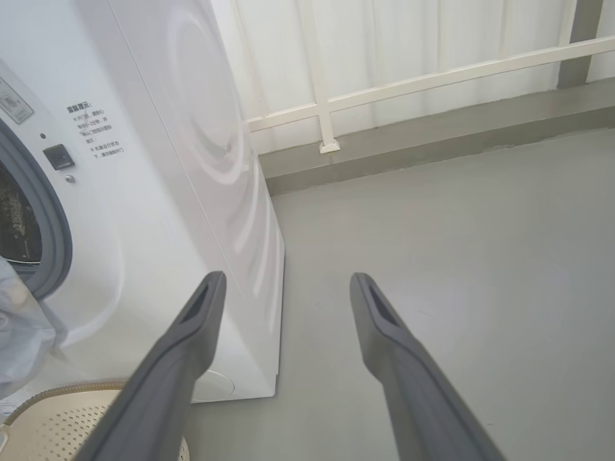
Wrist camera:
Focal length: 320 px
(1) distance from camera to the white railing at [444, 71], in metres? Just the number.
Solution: 1.132
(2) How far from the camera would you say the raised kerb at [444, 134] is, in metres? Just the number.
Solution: 1.116
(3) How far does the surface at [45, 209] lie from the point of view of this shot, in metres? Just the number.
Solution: 0.313
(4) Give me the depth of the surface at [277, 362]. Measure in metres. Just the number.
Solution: 0.557
